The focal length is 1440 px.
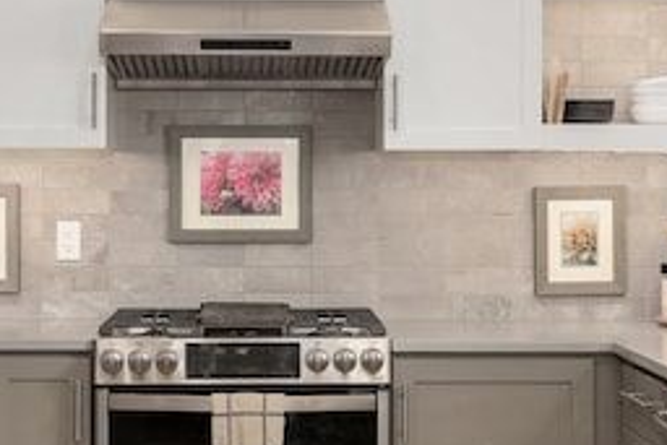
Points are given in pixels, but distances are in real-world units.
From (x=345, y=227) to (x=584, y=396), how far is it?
0.95 metres

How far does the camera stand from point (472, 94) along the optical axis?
4.16 m

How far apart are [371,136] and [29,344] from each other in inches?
49.5

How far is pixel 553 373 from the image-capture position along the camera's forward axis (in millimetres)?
3907

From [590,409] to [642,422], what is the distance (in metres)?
0.30

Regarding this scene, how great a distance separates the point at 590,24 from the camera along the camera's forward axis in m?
4.48

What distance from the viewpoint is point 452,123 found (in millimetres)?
4170

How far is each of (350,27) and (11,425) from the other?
4.65 feet

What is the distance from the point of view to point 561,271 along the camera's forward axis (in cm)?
449

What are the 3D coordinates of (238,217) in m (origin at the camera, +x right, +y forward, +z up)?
(-0.29, 4.43, 0.02)

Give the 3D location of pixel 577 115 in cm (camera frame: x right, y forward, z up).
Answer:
(72, 426, 32)

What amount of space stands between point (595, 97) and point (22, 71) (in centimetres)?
175

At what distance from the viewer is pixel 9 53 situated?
408 centimetres

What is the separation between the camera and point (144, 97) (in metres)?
4.42

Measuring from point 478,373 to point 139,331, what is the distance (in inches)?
36.0

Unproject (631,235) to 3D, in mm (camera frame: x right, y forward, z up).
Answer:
(925, 4517, -39)

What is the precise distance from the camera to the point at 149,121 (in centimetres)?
443

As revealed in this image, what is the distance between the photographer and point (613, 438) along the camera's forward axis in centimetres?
392

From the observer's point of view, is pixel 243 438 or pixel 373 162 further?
pixel 373 162
